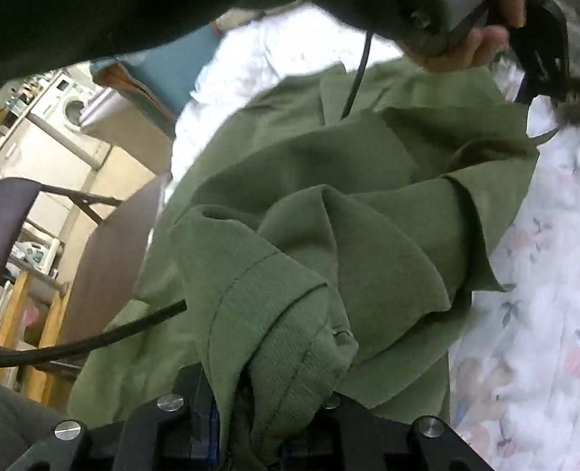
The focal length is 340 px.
1. Depth estimate for the spot at pixel (x=112, y=378), please. (Unit: inches)
Depth: 10.7 inches.
2. How far back from the lens is the spot at pixel (x=59, y=271)? (Unit: inches)
The spot at pixel (x=59, y=271) sits about 75.3 inches away.
3. farther from camera: the spot at pixel (x=77, y=460) than the spot at pixel (x=317, y=295)? Yes or no?
No.
